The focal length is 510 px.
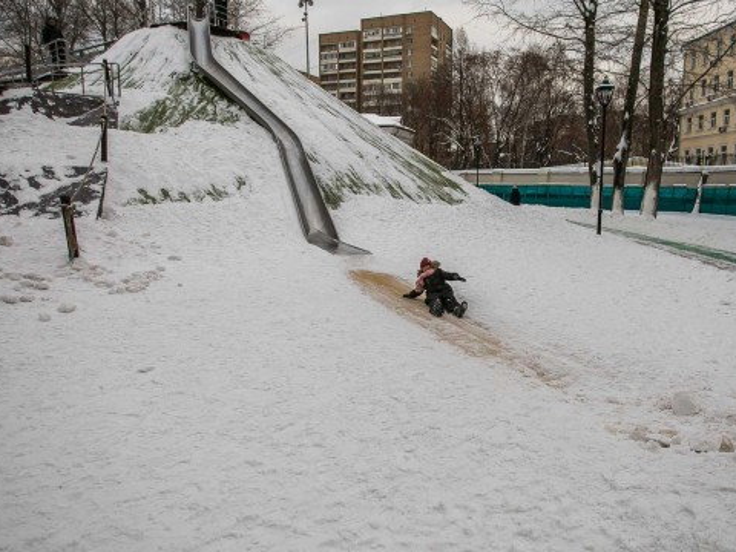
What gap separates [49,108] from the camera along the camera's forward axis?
11.0 meters

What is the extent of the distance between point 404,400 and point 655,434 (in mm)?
1952

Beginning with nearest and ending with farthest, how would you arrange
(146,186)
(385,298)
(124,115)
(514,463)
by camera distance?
(514,463)
(385,298)
(146,186)
(124,115)

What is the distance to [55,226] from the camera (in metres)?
7.53

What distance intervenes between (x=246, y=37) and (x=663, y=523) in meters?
20.2

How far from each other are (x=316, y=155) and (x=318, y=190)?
6.76ft

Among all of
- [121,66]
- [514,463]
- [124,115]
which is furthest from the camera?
[121,66]

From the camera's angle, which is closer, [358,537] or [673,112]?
[358,537]

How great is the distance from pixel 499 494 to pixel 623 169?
822 inches

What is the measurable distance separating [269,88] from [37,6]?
2246 centimetres

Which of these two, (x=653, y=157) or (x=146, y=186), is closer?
(x=146, y=186)

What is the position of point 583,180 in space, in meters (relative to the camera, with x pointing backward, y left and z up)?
(-34.99, -13.94, 6.26)

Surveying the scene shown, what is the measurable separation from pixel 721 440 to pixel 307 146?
1090 cm

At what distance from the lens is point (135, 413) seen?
3.83m

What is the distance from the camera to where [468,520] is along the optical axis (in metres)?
3.06

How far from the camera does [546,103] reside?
155ft

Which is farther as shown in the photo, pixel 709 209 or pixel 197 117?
pixel 709 209

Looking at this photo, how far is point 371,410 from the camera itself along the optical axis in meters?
4.28

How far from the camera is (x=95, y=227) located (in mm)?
7754

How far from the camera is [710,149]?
49139 millimetres

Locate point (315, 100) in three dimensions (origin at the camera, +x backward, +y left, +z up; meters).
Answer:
(-17.20, 1.82, 5.92)

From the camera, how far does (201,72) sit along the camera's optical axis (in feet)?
47.5

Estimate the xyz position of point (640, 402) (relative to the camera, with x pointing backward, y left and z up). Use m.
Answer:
(-5.05, -2.52, -1.18)
